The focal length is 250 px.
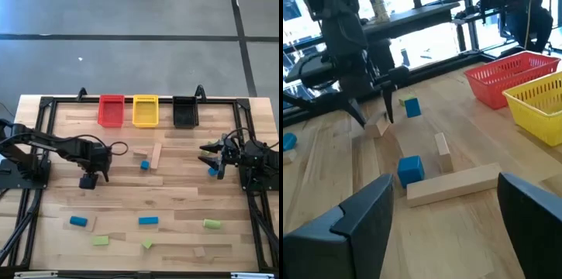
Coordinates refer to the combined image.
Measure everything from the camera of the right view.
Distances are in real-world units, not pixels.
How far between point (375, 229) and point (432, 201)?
9.32 inches

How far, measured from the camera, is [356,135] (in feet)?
1.74

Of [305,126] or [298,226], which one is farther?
[305,126]

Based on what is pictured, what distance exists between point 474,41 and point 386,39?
2.37 meters

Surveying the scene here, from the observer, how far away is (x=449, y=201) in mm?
305

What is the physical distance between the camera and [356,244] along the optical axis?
6.3 cm

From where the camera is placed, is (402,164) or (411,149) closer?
(402,164)

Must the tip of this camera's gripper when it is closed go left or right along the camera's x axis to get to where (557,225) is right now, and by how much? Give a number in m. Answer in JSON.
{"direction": "right", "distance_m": 0.024}

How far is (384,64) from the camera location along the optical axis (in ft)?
3.51

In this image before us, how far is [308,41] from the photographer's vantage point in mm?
3067

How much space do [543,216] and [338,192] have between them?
34.9cm

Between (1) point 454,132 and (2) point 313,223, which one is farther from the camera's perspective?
(1) point 454,132

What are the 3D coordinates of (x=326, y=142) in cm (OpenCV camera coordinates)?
(-20.6, 0.6, 54.2)

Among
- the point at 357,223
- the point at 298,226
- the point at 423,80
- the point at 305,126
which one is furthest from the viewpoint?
the point at 423,80

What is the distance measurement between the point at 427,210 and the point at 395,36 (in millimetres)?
1004

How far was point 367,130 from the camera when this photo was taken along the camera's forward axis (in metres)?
0.50

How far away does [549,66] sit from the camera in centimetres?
44.6

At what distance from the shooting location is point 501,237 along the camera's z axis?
0.806 ft

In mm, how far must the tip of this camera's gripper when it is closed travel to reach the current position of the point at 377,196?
38

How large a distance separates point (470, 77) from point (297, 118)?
0.49 m

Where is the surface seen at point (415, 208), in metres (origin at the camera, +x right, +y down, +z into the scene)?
(-0.008, 0.085, 0.309)

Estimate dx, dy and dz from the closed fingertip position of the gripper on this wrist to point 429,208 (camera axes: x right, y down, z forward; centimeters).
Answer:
(-0.2, 6.5, 19.3)

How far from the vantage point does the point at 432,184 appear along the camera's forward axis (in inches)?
12.48

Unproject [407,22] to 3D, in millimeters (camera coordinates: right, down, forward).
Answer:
(-67, -522, 1114)

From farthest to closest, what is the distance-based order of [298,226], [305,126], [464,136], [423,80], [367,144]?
[423,80] > [305,126] > [367,144] > [464,136] > [298,226]

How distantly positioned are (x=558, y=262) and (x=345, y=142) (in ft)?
1.62

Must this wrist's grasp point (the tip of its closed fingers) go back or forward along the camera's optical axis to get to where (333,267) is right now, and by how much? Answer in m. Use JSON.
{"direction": "back", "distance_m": 0.057}
